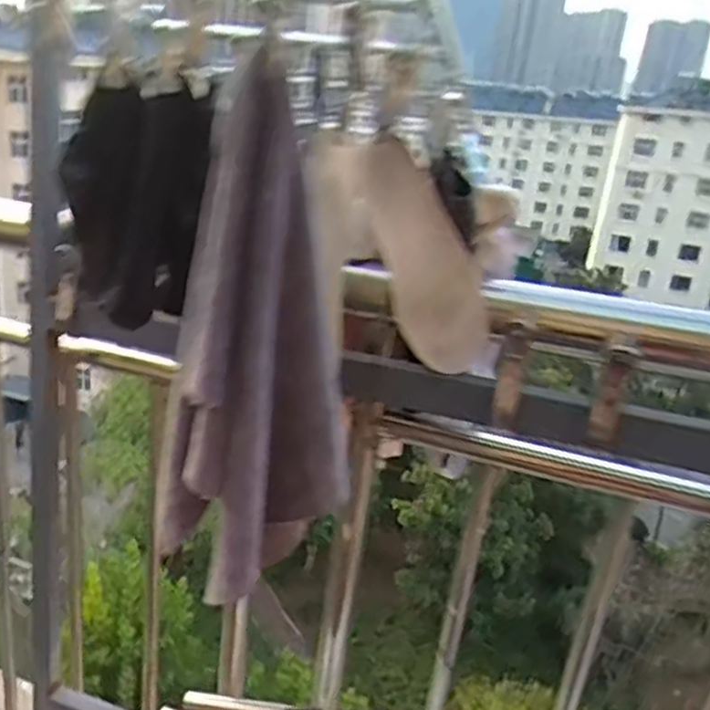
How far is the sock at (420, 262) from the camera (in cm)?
70.6
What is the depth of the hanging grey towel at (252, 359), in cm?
54.1
